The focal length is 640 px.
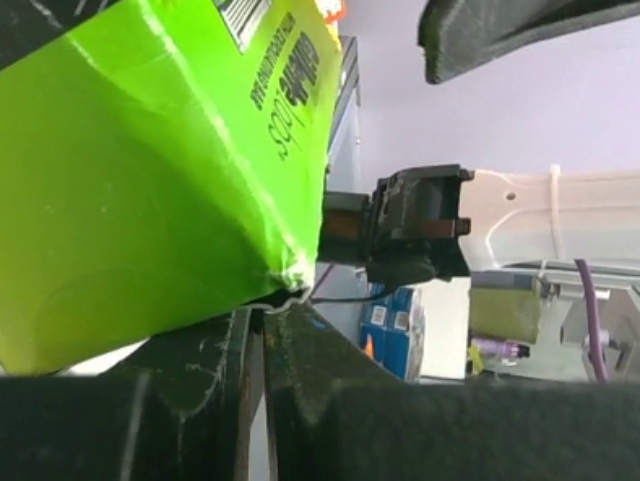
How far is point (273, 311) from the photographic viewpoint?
0.104m

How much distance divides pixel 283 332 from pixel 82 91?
4.5 centimetres

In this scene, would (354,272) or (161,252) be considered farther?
(354,272)

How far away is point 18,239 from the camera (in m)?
0.085

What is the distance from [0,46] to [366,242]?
1.490 feet

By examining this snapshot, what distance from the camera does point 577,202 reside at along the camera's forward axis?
1.499ft

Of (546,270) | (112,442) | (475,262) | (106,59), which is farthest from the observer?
(546,270)

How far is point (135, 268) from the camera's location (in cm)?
8.8

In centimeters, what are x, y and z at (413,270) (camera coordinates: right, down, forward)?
(7.0, 2.2, 49.8)

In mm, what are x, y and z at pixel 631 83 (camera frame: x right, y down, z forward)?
(337, -171, 709)

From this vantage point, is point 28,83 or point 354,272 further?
point 354,272

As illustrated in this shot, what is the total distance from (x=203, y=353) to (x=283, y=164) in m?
0.030

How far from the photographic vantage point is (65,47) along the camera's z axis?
0.070 metres

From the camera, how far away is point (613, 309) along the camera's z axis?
3.316 feet

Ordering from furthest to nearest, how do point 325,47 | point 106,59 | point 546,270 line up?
point 546,270
point 325,47
point 106,59

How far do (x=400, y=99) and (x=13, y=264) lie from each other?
0.733m

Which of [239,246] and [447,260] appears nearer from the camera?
[239,246]

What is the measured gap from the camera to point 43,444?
0.031m

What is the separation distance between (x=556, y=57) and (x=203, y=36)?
2.302 feet

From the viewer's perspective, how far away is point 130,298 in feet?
0.297

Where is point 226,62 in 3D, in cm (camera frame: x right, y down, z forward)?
(-1.3, -2.5, 8.7)

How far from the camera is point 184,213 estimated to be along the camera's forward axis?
0.271 ft
